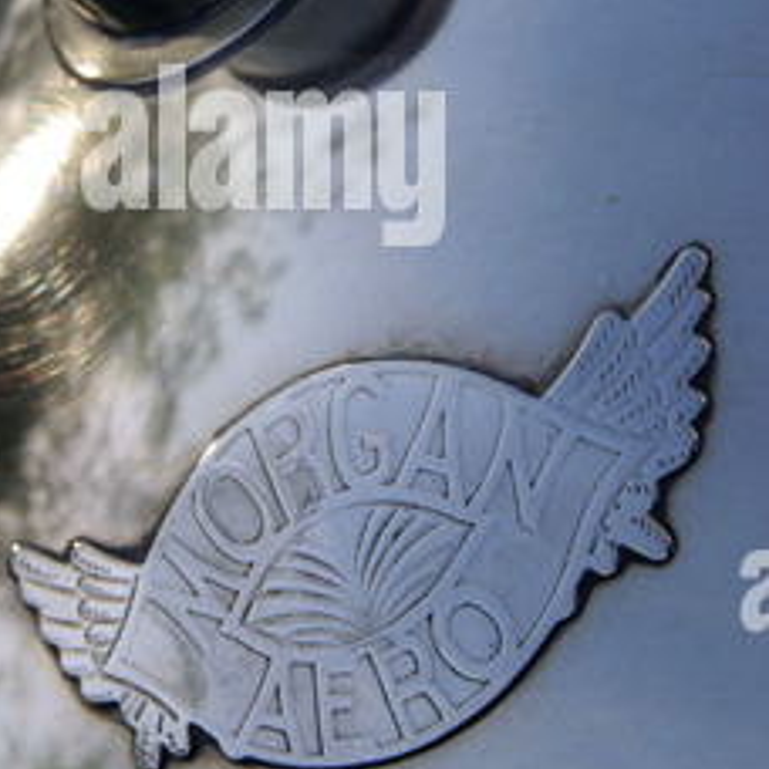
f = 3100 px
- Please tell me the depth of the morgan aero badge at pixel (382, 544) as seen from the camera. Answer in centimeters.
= 44.7
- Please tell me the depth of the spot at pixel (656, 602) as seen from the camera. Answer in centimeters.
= 42.4
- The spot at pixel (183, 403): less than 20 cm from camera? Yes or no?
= No.
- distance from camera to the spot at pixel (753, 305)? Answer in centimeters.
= 42.9
